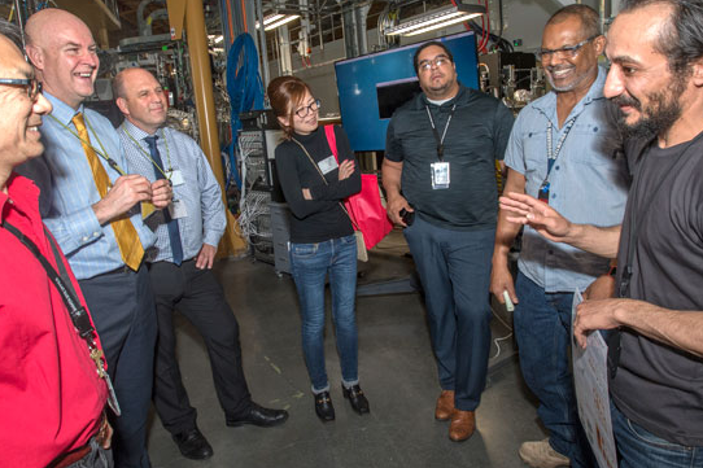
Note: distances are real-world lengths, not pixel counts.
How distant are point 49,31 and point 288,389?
2.33 metres

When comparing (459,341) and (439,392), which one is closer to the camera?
(459,341)

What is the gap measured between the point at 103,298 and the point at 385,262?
12.8 ft

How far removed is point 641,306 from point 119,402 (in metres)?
1.80

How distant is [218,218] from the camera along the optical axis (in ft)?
8.18

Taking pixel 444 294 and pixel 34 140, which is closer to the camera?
pixel 34 140

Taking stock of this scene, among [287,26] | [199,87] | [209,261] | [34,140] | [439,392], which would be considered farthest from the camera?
[287,26]

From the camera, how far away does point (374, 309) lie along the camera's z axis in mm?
4206

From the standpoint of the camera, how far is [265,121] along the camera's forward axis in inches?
186

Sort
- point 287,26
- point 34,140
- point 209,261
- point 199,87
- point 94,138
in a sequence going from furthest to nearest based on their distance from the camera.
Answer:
1. point 287,26
2. point 199,87
3. point 209,261
4. point 94,138
5. point 34,140

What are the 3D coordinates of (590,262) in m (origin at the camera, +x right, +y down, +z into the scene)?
(0.88, 0.10, 1.85)

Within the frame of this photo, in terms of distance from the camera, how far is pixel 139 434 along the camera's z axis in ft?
6.50

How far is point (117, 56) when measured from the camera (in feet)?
17.0

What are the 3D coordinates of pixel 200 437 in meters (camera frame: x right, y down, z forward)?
(-0.79, 1.05, 2.49)

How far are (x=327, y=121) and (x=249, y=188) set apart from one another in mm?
1315

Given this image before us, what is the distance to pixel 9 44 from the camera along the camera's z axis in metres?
0.95

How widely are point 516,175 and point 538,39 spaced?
21.1 feet

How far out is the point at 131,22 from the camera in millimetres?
15695

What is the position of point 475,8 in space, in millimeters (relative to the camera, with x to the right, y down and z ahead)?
(1315, -2419, 5147)

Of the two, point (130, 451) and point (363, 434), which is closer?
point (130, 451)

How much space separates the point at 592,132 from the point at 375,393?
1900 millimetres

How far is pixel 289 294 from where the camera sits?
15.1ft

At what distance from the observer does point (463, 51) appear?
12.3ft
